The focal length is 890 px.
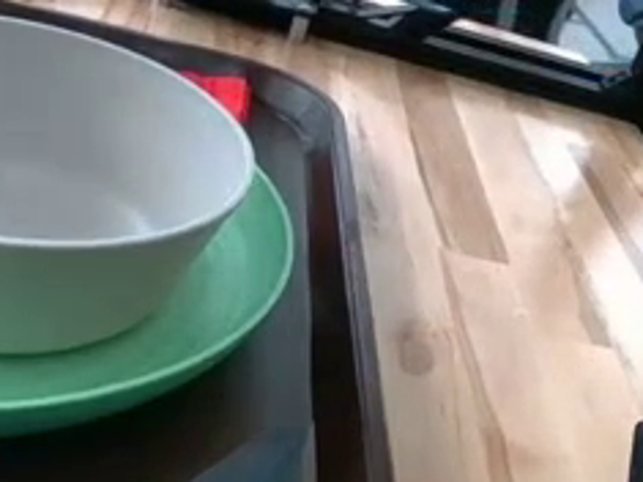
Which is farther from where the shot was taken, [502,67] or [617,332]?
[502,67]

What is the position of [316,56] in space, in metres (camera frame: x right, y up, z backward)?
(-0.002, 0.148, -0.737)

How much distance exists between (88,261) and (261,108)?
326mm

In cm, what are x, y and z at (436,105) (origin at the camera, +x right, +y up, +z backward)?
(9.2, 10.6, -70.7)

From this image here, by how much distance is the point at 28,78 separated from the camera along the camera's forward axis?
399 mm

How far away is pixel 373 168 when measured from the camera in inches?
22.48

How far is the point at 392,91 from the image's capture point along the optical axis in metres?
0.711

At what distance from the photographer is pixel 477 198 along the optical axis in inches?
22.47

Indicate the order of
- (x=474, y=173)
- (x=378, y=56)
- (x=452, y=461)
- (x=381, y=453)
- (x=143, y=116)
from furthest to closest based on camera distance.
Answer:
1. (x=378, y=56)
2. (x=474, y=173)
3. (x=143, y=116)
4. (x=452, y=461)
5. (x=381, y=453)

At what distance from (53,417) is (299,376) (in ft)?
0.376

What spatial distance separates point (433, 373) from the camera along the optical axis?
39.0 centimetres

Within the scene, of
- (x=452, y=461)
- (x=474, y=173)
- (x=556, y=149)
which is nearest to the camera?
(x=452, y=461)

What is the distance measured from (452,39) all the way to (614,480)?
21.24 inches

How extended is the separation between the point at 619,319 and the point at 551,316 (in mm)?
47

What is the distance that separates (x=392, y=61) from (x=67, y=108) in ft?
1.385

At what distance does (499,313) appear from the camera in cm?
45.1

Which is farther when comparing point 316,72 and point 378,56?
point 378,56

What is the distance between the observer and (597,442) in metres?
0.377

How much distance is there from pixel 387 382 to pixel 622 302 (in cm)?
19.1

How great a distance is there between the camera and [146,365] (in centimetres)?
33.1

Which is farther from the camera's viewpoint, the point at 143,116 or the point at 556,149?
the point at 556,149

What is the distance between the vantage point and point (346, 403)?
1.099 feet

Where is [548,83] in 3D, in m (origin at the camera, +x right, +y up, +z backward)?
(0.210, 0.144, -0.812)
